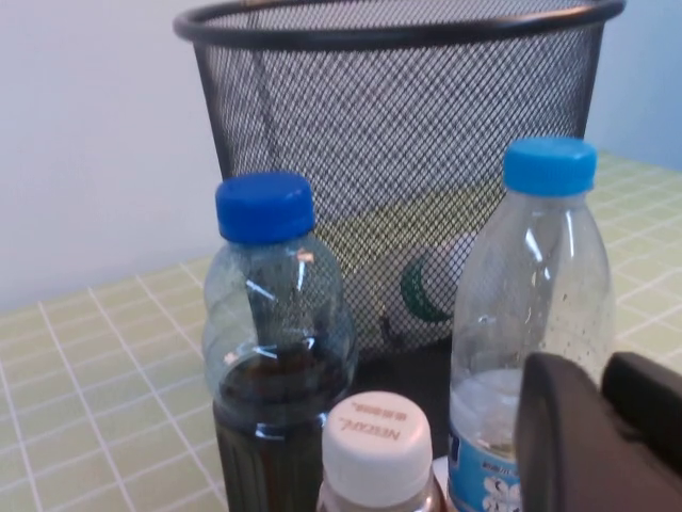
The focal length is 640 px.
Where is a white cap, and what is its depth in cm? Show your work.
Location: (375, 449)
Edge pixels: (323, 449), (431, 449)
Span in the image = 431 − 323 = 108 px
Actual span ≈ 3.1 cm
Depth = focal length × actual span ÷ span in the image = 640 × 3.1 ÷ 108 = 18.4 cm
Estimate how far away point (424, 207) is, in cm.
37.4
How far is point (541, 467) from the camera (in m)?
0.10
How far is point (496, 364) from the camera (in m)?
0.25
